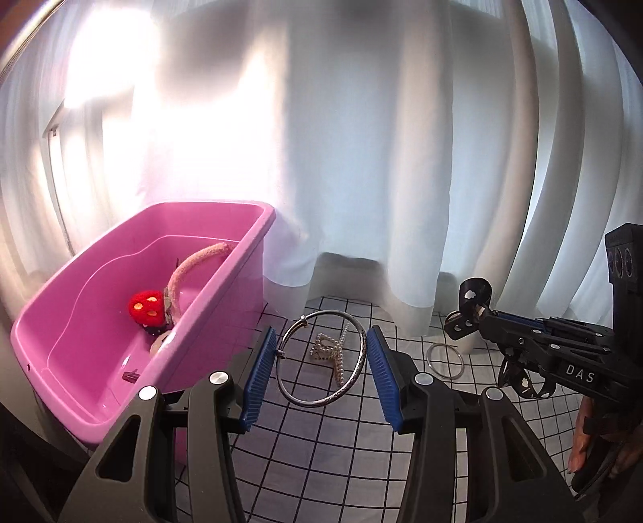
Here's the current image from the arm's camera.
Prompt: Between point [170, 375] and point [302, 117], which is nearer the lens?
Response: point [170, 375]

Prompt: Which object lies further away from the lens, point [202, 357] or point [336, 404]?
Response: point [336, 404]

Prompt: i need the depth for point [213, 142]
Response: 0.351m

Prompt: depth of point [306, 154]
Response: 0.278m

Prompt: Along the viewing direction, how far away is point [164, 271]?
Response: 0.392m

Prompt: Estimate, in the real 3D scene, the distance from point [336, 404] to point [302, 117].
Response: 0.361m

